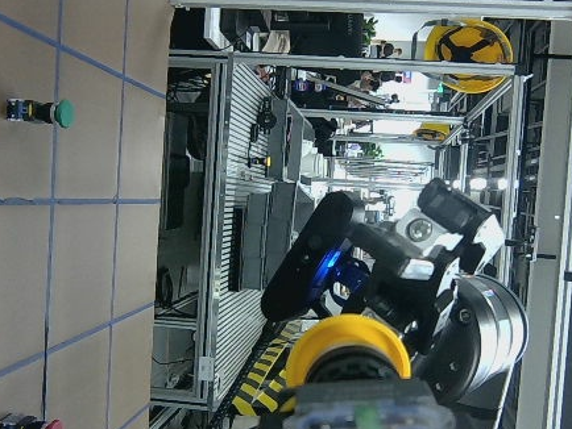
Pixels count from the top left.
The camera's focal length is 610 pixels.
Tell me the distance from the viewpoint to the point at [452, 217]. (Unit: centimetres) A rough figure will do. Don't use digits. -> Twenty-three centimetres.
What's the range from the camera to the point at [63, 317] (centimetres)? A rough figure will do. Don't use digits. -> One hundred three centimetres.
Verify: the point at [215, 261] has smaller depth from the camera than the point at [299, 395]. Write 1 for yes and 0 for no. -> 0
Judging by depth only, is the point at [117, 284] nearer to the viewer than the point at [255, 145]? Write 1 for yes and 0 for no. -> 1
